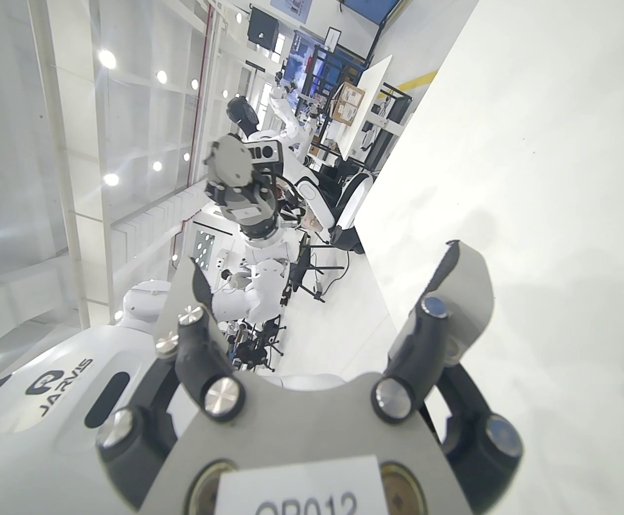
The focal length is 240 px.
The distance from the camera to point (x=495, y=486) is 6 cm.
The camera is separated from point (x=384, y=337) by 165 cm.
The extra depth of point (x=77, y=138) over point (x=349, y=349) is 92 cm.
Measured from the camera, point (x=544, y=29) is 25 cm away.
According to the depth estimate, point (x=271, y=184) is 31 cm from the camera.
